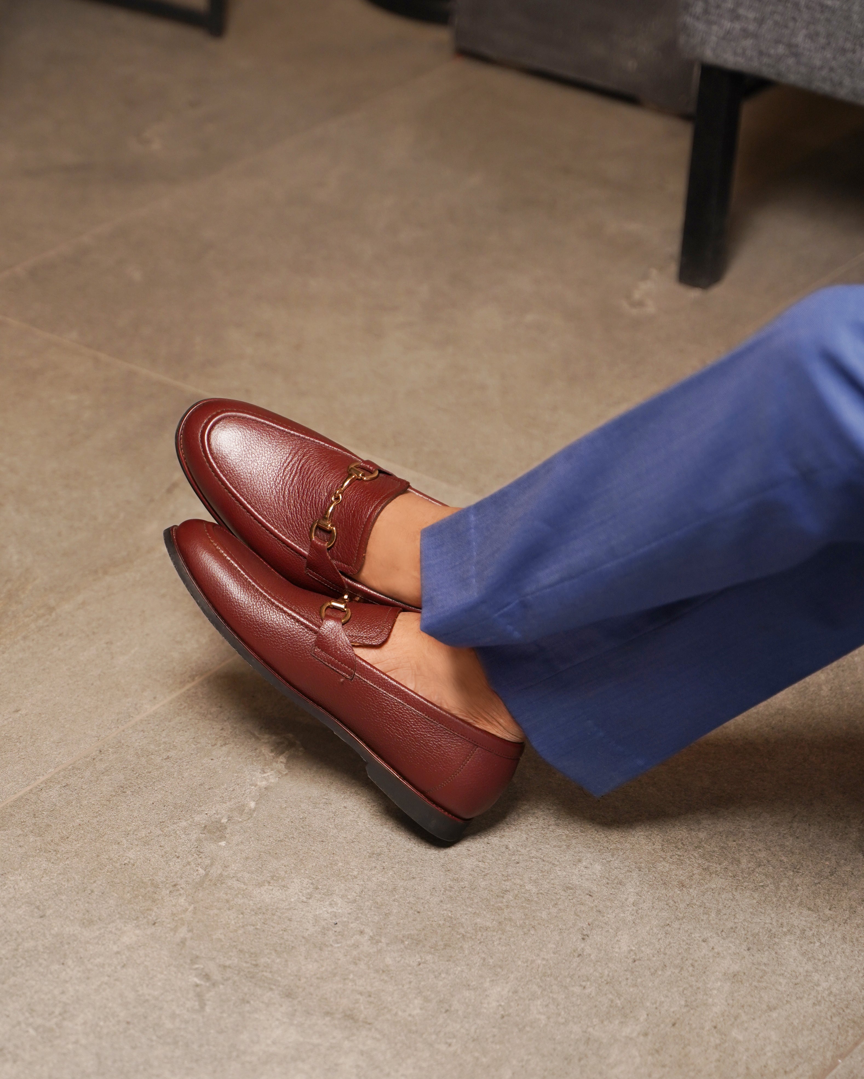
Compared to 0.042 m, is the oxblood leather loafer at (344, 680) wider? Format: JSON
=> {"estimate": true}
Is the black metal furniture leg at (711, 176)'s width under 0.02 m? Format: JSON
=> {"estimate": false}
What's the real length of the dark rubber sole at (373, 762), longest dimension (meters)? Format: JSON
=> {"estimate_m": 0.267}
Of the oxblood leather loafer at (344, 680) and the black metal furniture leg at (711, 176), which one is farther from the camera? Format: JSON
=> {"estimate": "black metal furniture leg"}
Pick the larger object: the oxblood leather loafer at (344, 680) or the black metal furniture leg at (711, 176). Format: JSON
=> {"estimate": "oxblood leather loafer"}
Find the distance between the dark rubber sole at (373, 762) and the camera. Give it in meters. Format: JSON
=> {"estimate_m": 1.145}
